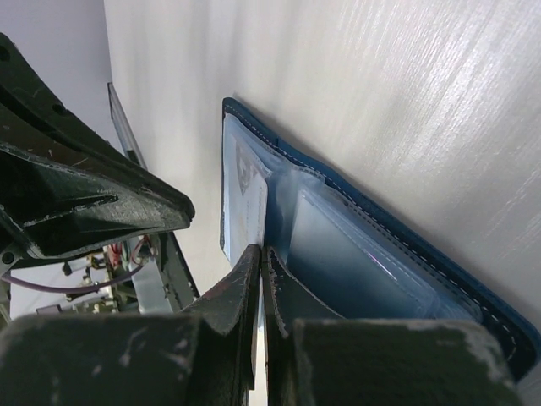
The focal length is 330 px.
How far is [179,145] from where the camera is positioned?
281 millimetres

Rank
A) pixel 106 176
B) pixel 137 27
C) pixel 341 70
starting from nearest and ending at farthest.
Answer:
pixel 341 70 < pixel 106 176 < pixel 137 27

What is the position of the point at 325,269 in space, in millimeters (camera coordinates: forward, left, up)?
(112, -18, -22)

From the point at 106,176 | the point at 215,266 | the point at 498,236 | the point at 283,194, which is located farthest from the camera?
the point at 215,266

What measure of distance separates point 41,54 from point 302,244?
2.103ft

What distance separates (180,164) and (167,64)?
0.08 meters

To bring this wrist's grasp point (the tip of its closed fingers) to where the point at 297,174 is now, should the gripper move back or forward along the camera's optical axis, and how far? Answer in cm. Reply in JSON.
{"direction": "back", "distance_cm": 3.2}

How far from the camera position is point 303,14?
4.41 inches

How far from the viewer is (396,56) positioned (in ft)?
0.28

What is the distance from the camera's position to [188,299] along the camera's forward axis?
0.36 metres

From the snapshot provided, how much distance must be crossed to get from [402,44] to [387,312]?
0.07 metres

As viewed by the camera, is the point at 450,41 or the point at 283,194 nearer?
the point at 450,41

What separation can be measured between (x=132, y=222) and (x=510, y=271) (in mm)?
157

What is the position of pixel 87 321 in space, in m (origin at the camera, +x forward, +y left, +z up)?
(0.033, 0.019, -0.012)

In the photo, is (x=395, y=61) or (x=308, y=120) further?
(x=308, y=120)

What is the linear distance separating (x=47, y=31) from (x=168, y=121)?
41.3cm

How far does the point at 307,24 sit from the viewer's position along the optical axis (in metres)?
0.11

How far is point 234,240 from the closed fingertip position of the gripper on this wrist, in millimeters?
34

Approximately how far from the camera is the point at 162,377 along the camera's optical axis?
30mm

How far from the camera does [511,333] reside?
0.07 m

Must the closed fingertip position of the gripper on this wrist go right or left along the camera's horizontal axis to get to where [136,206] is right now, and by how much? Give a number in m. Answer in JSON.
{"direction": "left", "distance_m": 0.062}

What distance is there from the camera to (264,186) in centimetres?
12.5

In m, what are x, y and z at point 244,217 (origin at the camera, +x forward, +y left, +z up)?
(0.155, 0.012, -0.006)

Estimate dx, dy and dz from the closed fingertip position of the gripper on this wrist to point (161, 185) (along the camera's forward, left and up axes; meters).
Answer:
(0.016, 0.051, 0.030)

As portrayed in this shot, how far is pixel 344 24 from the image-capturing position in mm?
97

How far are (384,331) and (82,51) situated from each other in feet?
2.29
